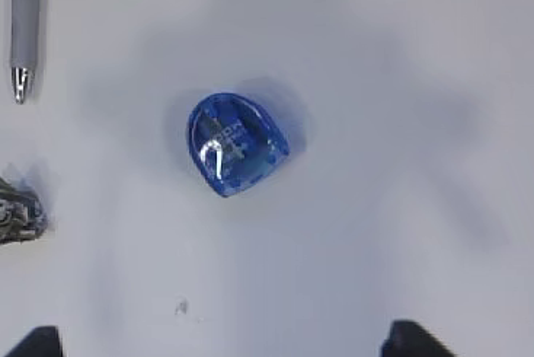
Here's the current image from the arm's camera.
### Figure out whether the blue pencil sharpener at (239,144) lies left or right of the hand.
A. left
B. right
B

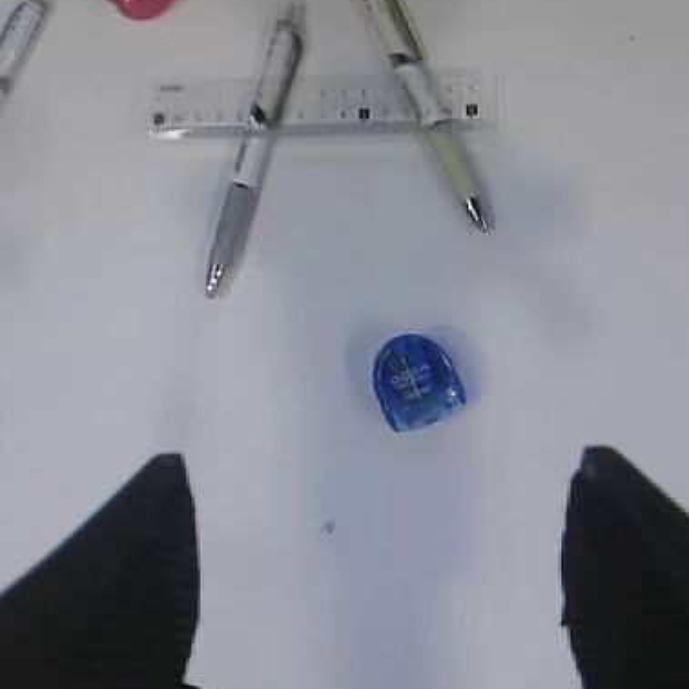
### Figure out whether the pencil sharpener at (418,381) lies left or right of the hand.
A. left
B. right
B

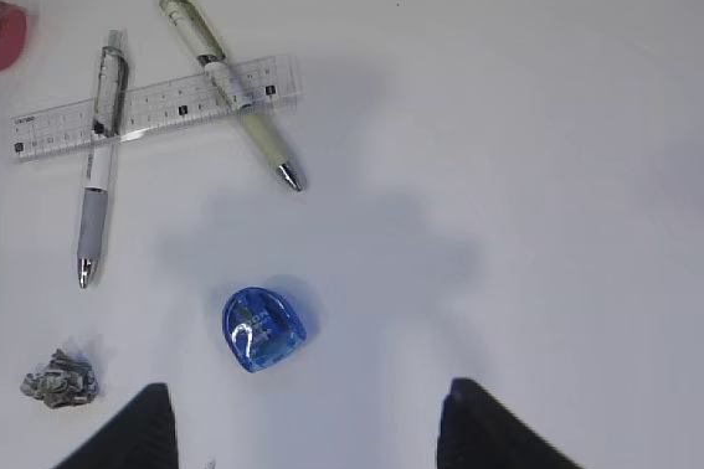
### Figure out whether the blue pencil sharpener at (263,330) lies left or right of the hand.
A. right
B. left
B

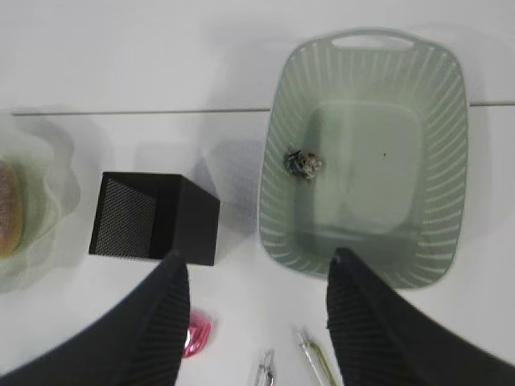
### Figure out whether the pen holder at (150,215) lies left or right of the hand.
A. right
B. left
B

